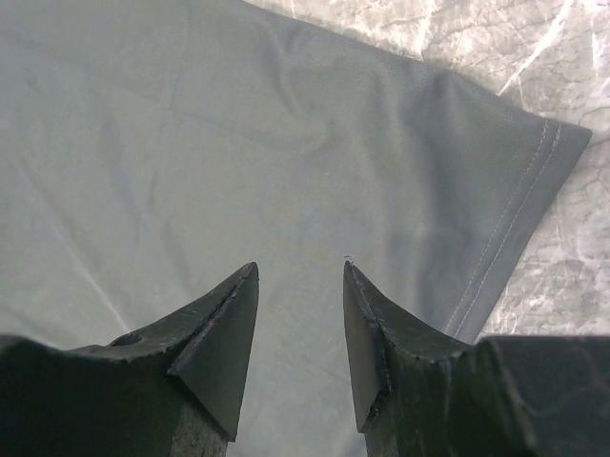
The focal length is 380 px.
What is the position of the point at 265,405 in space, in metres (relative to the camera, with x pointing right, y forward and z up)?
(-0.038, 0.299, -0.143)

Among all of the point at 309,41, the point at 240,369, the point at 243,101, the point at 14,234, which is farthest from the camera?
the point at 14,234

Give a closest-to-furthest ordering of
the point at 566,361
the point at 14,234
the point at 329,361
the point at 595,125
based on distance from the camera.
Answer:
the point at 566,361
the point at 595,125
the point at 329,361
the point at 14,234

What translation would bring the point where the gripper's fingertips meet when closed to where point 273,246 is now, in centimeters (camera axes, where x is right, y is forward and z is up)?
(-2.3, 11.7, 0.5)

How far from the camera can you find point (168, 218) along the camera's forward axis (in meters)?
0.29

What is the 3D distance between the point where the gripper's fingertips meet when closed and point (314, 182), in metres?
0.11

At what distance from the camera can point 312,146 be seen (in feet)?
0.80

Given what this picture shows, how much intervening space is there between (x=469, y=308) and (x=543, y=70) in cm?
14.3

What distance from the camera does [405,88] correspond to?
0.722 ft

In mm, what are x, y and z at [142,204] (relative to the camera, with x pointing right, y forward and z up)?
(-133, 292, 17)

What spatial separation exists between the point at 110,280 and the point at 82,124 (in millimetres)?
130

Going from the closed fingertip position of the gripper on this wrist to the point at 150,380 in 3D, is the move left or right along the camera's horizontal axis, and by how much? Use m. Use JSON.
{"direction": "left", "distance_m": 0.018}

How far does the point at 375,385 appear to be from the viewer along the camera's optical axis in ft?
0.24

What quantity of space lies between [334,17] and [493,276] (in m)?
0.18

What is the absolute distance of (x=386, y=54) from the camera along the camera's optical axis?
21.9cm

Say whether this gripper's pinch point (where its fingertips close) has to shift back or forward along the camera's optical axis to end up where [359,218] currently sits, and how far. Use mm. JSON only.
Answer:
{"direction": "forward", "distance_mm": 95}

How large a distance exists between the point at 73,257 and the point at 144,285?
0.07 m

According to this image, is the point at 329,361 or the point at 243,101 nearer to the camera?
the point at 243,101

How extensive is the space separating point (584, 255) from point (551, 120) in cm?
7.9

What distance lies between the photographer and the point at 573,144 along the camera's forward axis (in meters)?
0.20

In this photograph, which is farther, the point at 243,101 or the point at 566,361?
the point at 243,101

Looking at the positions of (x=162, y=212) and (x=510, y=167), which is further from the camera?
(x=162, y=212)

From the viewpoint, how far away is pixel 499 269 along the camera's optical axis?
22.6 cm

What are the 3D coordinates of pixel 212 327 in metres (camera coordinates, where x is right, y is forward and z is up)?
(-0.023, 0.084, -0.023)

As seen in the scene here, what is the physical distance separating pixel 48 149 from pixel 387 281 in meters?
0.29

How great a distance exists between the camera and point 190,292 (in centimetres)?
29.6

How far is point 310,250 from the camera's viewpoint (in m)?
0.26
